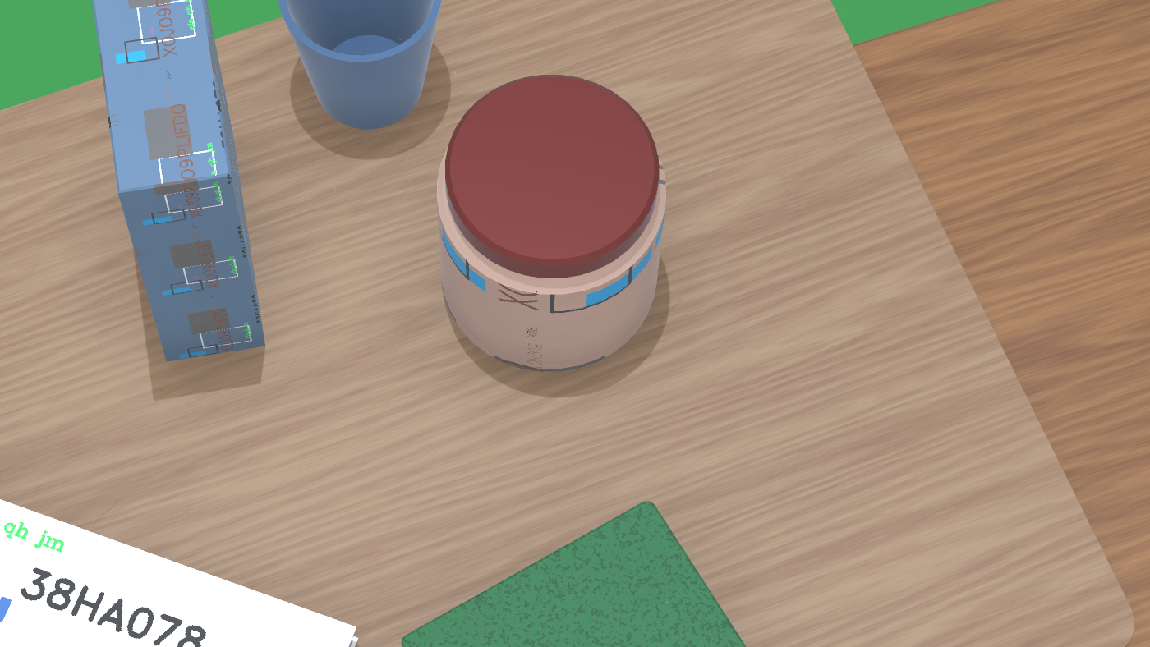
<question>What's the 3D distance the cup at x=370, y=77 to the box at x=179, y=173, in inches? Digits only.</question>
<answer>5.8</answer>
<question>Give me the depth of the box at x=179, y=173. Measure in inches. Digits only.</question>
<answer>39.9</answer>
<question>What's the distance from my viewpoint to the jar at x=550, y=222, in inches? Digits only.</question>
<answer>42.0</answer>
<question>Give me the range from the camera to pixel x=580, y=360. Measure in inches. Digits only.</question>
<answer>44.9</answer>
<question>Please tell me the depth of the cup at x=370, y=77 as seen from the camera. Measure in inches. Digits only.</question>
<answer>44.9</answer>
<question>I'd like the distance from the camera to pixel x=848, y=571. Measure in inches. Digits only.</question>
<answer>44.2</answer>
